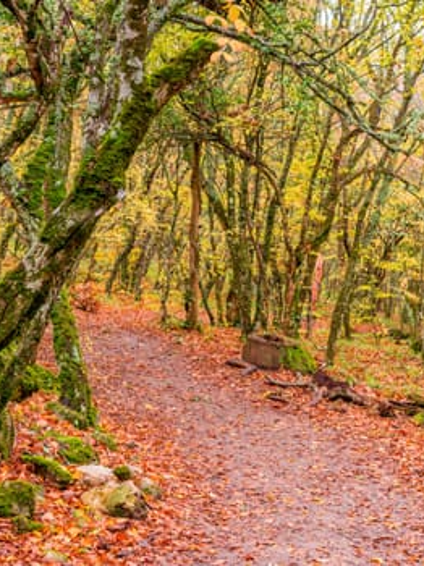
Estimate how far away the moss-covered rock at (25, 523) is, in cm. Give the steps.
Edge pixels: (12, 523), (41, 525)
Actual span ≈ 28.1 cm
Apparent span = √((41 − 12)² + (525 − 523)²) = 29 px
Focal length ≈ 650 px
Depth = focal length × actual span / apparent span = 650 × 28.1 / 29 = 629.8 cm
